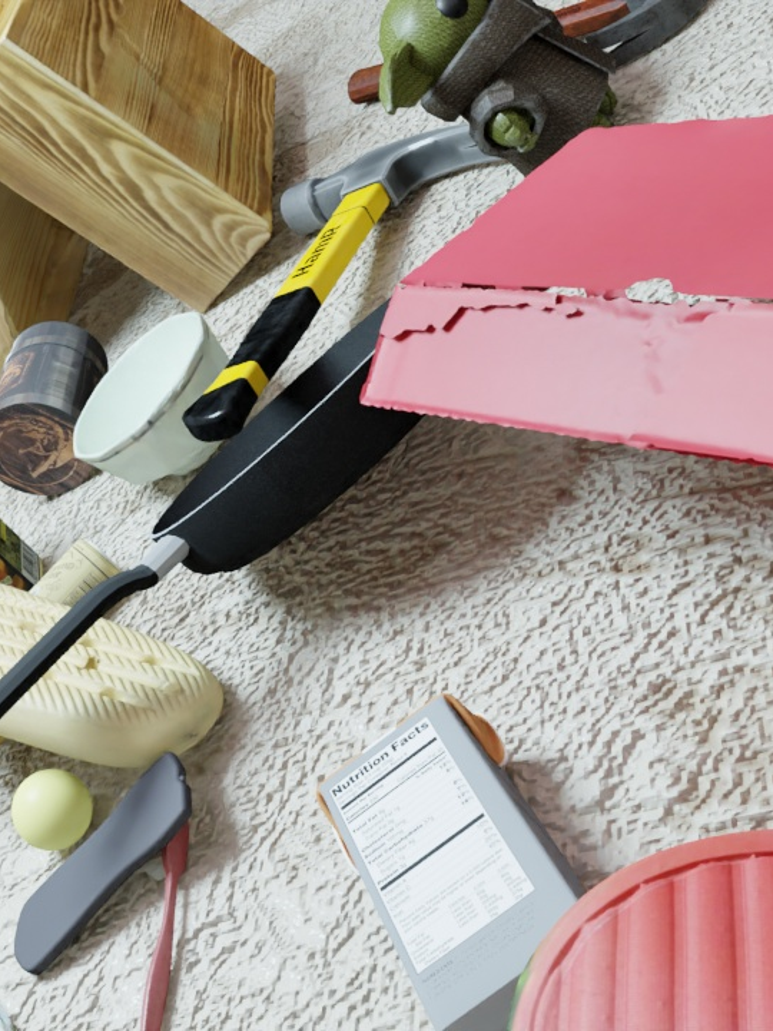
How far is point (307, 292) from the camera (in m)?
0.795
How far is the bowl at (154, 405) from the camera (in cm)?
82.9
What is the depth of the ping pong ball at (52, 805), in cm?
65.3
